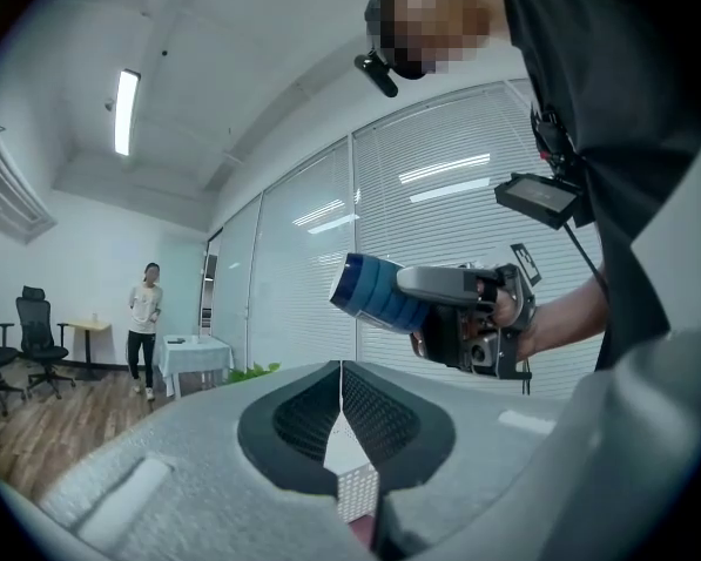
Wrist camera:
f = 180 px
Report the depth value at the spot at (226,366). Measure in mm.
The z-distance from the camera to the spot at (226,366) is 1459 mm.
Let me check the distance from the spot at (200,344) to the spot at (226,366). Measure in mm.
The distance of the spot at (200,344) from the spot at (226,366) is about 351 mm.
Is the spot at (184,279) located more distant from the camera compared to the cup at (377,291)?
yes
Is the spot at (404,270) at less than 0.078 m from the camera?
no
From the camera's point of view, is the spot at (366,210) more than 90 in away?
no
